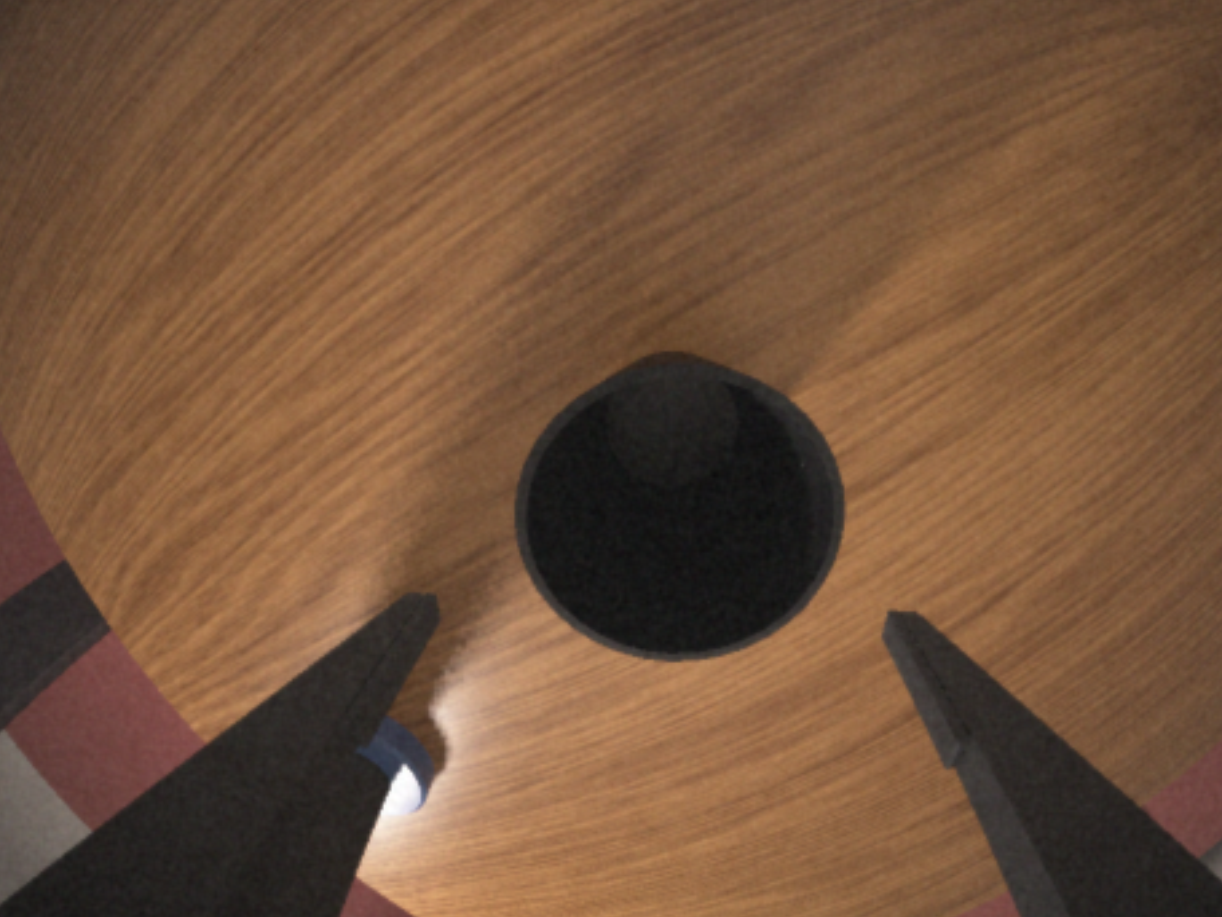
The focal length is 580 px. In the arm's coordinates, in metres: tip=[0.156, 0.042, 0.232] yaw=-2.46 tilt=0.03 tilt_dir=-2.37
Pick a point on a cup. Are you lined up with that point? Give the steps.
Cup: pixel (679, 510)
Where the gripper would land: (658, 402)
Offset right in the picture ≈ 0.009 m
Offset up in the picture ≈ -0.038 m
Picture right, in the arm's axes = (cos(yaw), sin(yaw)) = (cos(-2.46), sin(-2.46)) = (-0.777, -0.630)
Picture up, in the arm's axes = (-sin(yaw), cos(yaw)) = (0.630, -0.777)
Move = offset right * picture right + offset up * picture up = 0.009 * (-0.777, -0.630) + (-0.038) * (0.630, -0.777) = (-0.031, 0.024) m
Target = tip + move = (0.156, 0.042) + (-0.031, 0.024) = (0.125, 0.066) m
Distance to move = sqrt((-0.031)^2 + 0.024^2) = 0.039 m
Lined up (within 0.02 m)? 0.039 >= 0.02, so no
